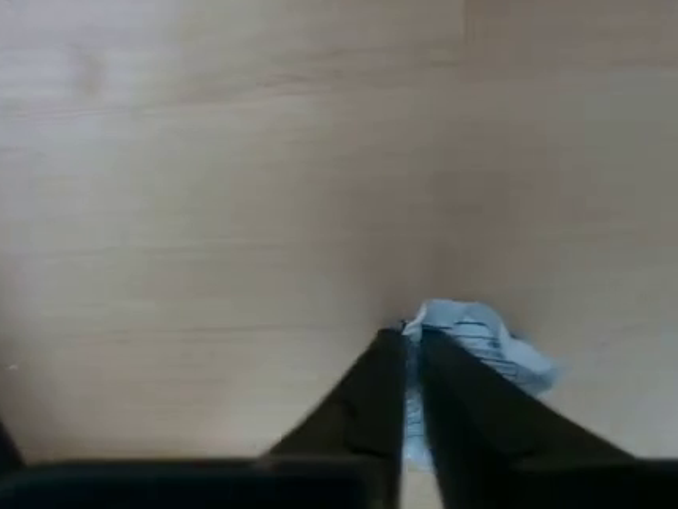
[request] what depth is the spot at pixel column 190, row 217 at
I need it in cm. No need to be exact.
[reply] 9
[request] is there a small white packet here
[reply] yes
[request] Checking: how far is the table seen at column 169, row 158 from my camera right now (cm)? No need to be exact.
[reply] 9
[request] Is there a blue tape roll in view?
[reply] no
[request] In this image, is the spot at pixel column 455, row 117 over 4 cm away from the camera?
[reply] yes
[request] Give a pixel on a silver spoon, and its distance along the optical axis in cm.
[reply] silver spoon not visible
